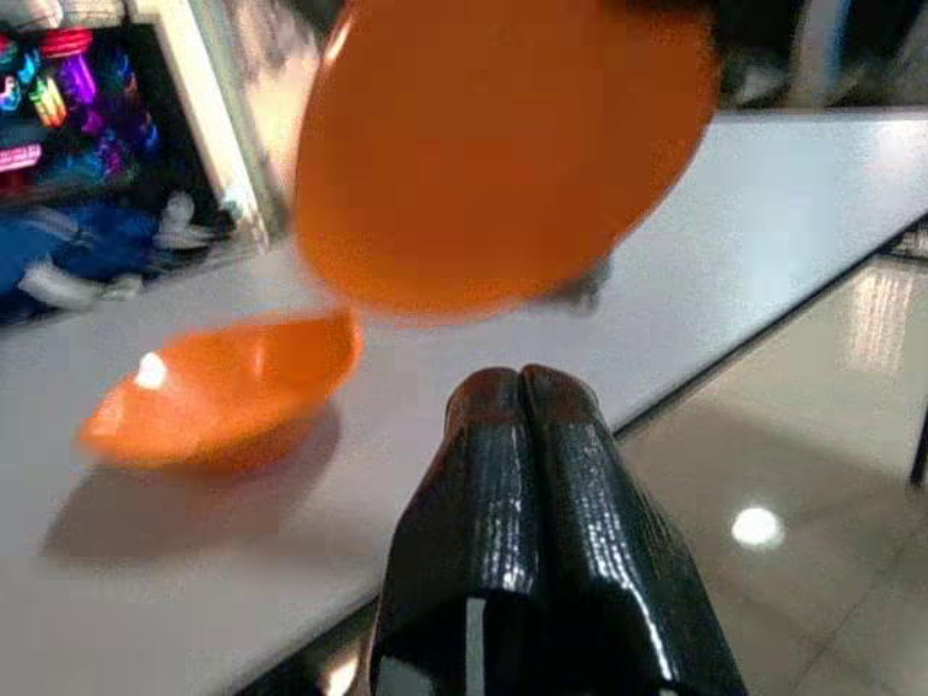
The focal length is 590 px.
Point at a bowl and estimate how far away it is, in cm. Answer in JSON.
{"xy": [219, 398], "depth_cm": 45.2}
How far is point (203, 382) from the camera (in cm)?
45.1
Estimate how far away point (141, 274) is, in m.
0.920
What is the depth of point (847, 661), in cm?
85.3
